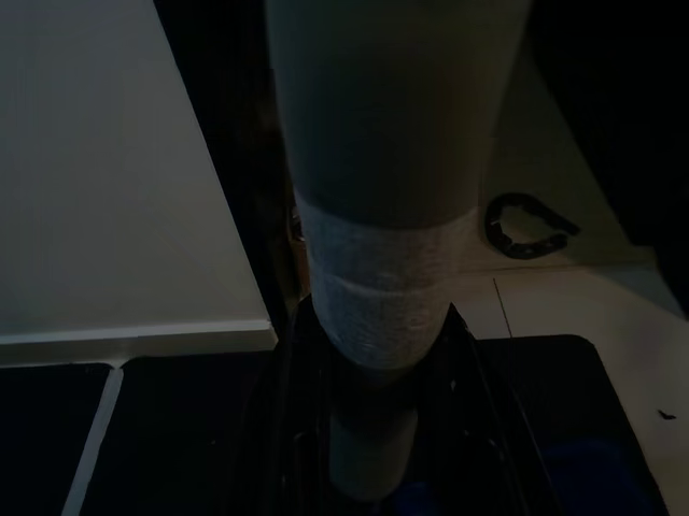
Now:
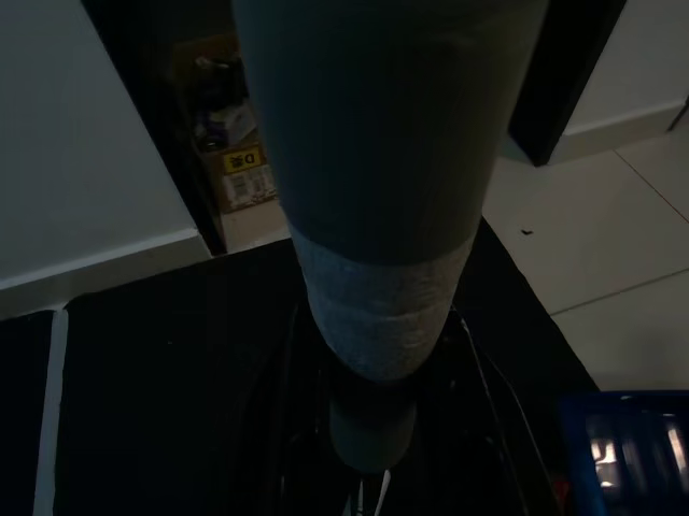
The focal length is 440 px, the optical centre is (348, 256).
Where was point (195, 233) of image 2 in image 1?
[268, 326]
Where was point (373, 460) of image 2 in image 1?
on the gripper
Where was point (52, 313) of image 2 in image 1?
[109, 368]
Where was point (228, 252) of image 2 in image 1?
hidden
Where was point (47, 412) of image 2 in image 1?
[76, 487]
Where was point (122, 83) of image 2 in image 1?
[222, 189]
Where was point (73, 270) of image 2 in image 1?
[137, 336]
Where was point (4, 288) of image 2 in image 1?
[70, 339]
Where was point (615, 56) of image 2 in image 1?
out of view
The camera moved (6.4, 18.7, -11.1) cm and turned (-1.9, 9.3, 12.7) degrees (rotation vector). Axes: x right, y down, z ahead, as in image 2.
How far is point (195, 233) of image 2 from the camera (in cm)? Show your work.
Same point in image 1: (268, 326)
Lens distortion: small
Corrected for the turn = (268, 326) rotated by (1.9, -9.3, -12.7) degrees = (209, 338)
Disparity in y = 338 - 233 = 105 px
Pixels from centre = 338 - 256 = 82 px
Depth = (focal length * move down - pixels from centre * move ahead) / disparity = (440 * 18.7 - 82 * (-11.1)) / 105 = (8228 - (-910.2)) / 105 = 9138.2 / 105 = 87.0 cm
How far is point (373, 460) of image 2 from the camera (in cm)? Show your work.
Same point in image 1: it moves with the camera, so can't triangulate
Estimated depth ~ 10.1 cm
